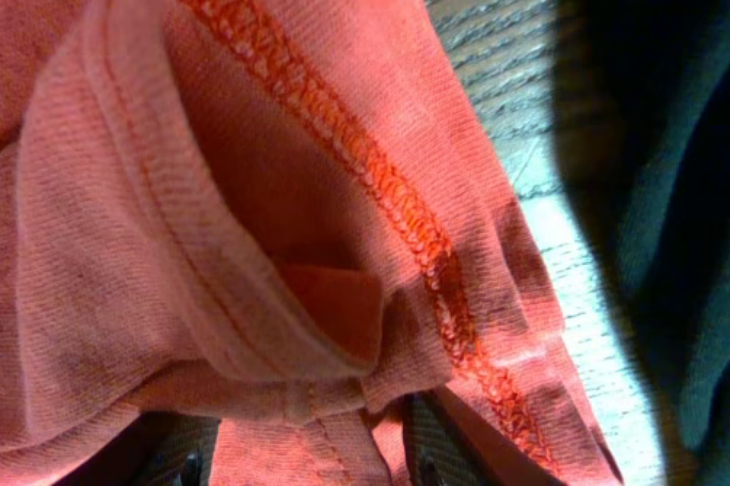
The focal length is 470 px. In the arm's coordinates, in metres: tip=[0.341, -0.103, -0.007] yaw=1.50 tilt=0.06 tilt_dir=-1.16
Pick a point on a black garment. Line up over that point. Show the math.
Black garment: at (682, 15)
Going straight down, the gripper lands at: (307, 396)
Error right in the picture ≈ 0.044 m
Error up in the picture ≈ 0.070 m
Picture right, in the arm's axes = (cos(yaw), sin(yaw)) = (cos(1.50), sin(1.50)) = (0.071, 0.997)
Picture up, in the arm's axes = (-sin(yaw), cos(yaw)) = (-0.997, 0.071)
Move = error right × picture right + error up × picture up = 0.044 × (0.071, 0.997) + 0.070 × (-0.997, 0.071) = (-0.067, 0.049) m
Target = tip + move = (0.341, -0.103) + (-0.067, 0.049) = (0.274, -0.054) m
Length of the move = √((-0.067)² + 0.049²) = 0.083 m
Lined up before moving (within 0.02 m)? 0.083 ≥ 0.02, so no
